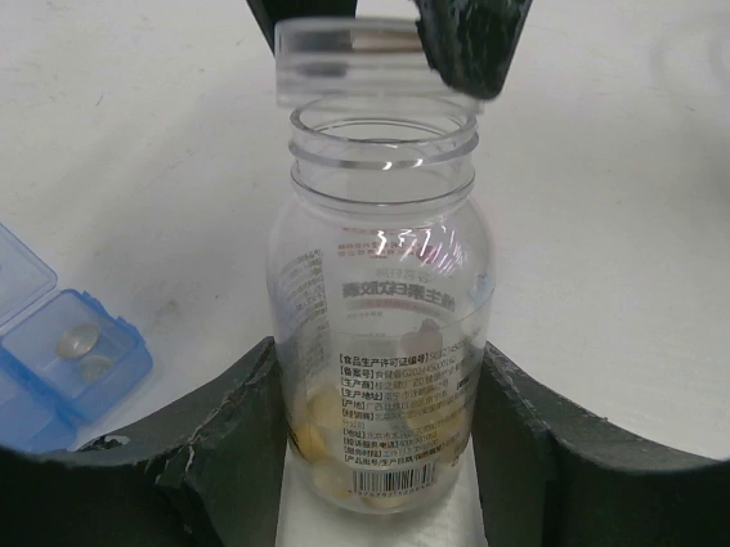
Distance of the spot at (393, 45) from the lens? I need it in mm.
79 mm
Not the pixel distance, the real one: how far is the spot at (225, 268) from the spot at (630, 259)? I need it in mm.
158 mm
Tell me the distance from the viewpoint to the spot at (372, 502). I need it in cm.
12.0 cm
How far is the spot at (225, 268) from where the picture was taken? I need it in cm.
19.8 cm
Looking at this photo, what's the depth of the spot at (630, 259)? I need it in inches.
7.6 in
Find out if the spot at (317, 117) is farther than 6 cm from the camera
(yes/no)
Yes
